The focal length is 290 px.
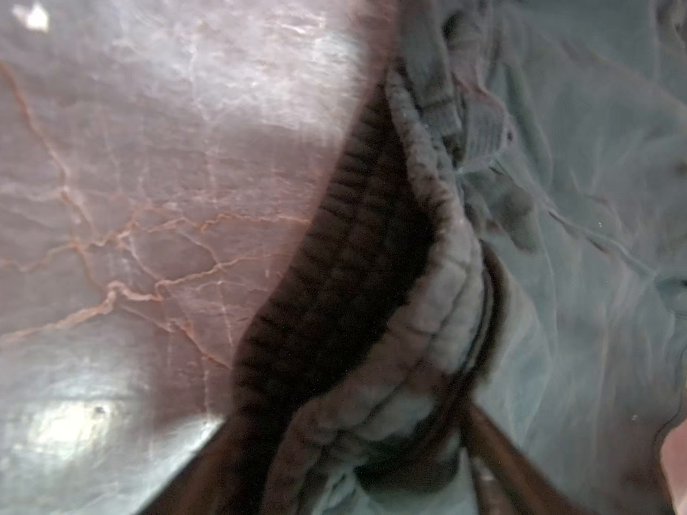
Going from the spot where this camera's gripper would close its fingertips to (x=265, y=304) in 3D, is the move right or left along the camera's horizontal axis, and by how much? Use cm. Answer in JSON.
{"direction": "left", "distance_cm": 3.3}

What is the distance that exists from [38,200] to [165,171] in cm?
3.2

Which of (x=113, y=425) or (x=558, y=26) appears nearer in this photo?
(x=113, y=425)

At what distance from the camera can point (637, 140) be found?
0.571 ft

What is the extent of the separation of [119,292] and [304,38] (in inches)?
4.17

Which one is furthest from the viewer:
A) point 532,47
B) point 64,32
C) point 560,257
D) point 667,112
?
point 667,112

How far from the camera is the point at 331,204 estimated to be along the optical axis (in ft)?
0.391

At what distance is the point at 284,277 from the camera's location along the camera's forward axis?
11.5 centimetres

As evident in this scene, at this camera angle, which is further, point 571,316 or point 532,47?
point 571,316

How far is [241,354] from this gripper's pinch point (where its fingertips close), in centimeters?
4.7

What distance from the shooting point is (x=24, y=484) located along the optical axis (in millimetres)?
88

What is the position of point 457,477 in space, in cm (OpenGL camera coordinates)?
(3.3, -5.8, -8.1)

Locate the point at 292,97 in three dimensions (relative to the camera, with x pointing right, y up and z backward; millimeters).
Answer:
(-19, 57, -111)

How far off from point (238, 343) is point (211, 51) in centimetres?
9.6

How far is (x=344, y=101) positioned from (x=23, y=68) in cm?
9.5

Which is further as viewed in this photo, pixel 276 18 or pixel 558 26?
pixel 558 26

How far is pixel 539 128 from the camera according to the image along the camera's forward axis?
0.135 metres

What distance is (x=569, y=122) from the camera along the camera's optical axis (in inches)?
5.68

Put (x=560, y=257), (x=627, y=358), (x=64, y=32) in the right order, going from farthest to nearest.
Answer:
(x=627, y=358), (x=560, y=257), (x=64, y=32)

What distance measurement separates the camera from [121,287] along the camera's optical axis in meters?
0.094

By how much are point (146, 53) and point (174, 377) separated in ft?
0.321

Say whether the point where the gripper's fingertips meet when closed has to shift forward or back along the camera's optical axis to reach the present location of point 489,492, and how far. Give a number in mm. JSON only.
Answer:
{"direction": "back", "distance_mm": 30}

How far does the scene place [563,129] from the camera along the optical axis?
14.4cm

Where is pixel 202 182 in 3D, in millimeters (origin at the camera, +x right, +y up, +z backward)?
(-48, 24, -101)

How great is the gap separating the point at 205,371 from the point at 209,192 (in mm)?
59

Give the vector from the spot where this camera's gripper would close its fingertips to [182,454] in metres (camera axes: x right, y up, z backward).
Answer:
(-0.059, -0.014, -0.010)

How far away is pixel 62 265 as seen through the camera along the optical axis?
88 mm
